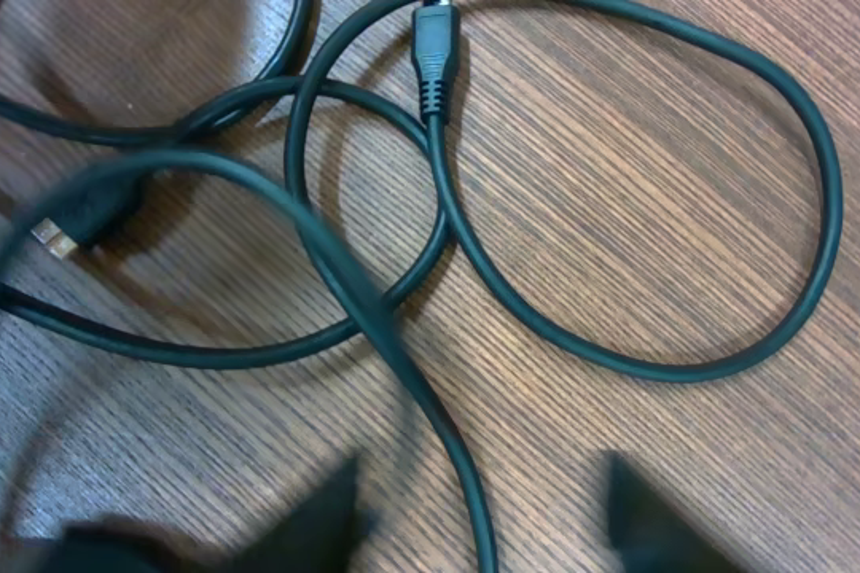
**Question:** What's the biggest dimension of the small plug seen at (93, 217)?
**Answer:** 0.03 m.

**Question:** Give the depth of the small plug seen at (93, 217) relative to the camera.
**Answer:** 0.14 m.

